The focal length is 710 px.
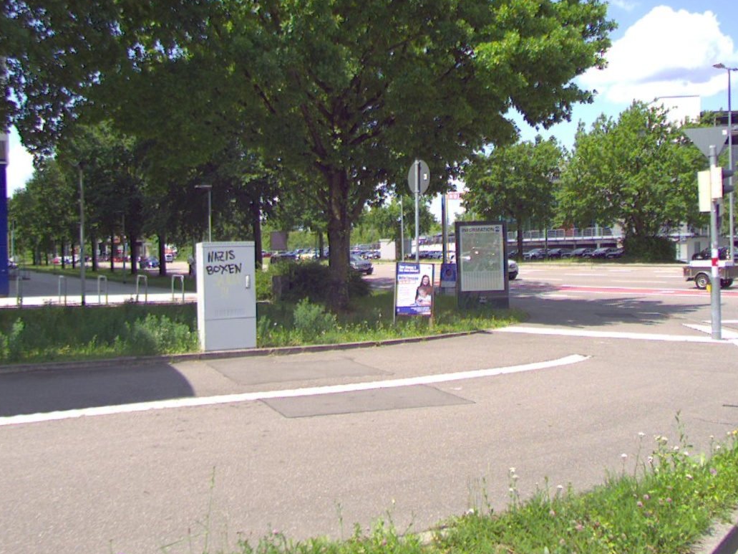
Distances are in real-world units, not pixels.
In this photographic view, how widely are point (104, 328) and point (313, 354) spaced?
160 inches

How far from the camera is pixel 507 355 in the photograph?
33.0 feet

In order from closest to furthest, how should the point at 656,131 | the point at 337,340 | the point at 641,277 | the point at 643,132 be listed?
1. the point at 337,340
2. the point at 641,277
3. the point at 656,131
4. the point at 643,132

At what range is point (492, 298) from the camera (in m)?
18.3

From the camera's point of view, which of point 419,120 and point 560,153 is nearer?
point 419,120

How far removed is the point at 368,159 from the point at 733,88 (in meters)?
27.8

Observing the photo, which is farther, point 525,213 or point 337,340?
point 525,213

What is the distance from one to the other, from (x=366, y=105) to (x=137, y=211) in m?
35.9

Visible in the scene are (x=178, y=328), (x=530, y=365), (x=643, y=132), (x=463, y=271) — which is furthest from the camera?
(x=643, y=132)

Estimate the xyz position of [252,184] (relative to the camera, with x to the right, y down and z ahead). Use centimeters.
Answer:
(-585, -444, 3497)

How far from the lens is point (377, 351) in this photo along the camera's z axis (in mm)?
10161

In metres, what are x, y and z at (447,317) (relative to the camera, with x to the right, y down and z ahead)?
(1.73, 0.85, 16.10)

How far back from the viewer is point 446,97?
58.5 feet

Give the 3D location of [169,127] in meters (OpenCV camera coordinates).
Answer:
(-4.29, -3.07, 14.85)

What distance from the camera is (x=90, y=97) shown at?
1462cm

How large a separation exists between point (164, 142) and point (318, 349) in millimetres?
8577

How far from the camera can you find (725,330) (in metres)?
14.9

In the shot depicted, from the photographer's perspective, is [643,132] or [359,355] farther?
[643,132]

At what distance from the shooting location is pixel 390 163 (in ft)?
58.0

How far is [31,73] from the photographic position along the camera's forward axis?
1057 cm

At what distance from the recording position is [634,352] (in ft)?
35.5

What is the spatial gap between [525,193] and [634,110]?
14484mm

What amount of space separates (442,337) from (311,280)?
12541mm
